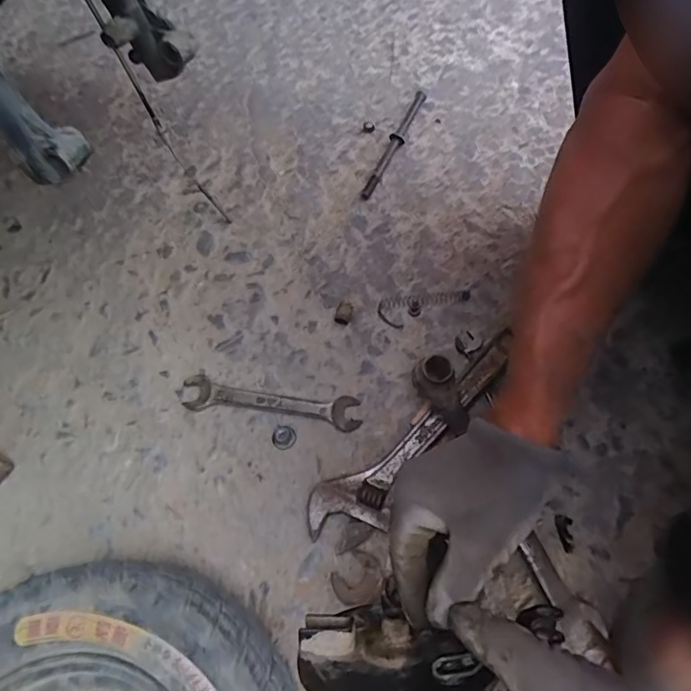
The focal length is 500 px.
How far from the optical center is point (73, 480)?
502mm

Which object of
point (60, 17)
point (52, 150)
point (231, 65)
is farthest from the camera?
point (60, 17)

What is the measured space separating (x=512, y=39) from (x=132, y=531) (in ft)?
2.856

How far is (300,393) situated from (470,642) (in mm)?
297

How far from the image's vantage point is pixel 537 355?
313 mm

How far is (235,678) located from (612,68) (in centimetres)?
47.9

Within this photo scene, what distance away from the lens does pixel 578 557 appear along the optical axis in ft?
1.439

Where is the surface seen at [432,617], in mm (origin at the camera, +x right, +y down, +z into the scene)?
(53, 166, 306)

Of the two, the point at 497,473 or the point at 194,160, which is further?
the point at 194,160

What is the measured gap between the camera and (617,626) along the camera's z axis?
413mm

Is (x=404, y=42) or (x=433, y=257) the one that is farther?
(x=404, y=42)

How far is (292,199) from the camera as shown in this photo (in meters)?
0.656

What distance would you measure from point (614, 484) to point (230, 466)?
0.365 m

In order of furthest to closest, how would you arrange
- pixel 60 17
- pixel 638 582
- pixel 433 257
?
pixel 60 17 → pixel 433 257 → pixel 638 582

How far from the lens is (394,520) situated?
1.049 feet

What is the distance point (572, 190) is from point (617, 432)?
26.7 centimetres

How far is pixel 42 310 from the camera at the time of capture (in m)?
0.597

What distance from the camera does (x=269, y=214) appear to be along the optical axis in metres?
0.646

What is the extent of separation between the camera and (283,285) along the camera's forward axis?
1.959 ft

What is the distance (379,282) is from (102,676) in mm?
444

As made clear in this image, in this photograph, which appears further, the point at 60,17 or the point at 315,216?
the point at 60,17

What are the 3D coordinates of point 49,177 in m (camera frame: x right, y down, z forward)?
(-0.219, -0.125, 0.371)

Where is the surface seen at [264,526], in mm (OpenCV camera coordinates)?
(-76, 169, 470)
